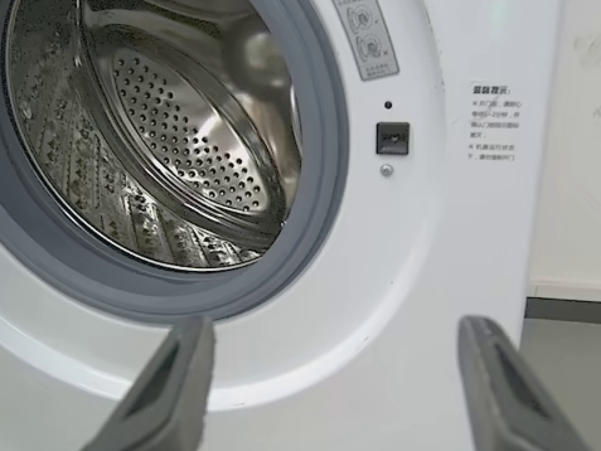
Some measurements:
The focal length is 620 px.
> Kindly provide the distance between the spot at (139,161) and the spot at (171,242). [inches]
5.1
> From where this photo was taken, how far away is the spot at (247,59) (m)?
0.845
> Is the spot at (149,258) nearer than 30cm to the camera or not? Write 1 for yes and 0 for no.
0
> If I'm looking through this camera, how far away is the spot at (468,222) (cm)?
42.5
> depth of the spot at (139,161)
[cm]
85.4
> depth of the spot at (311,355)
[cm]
52.4
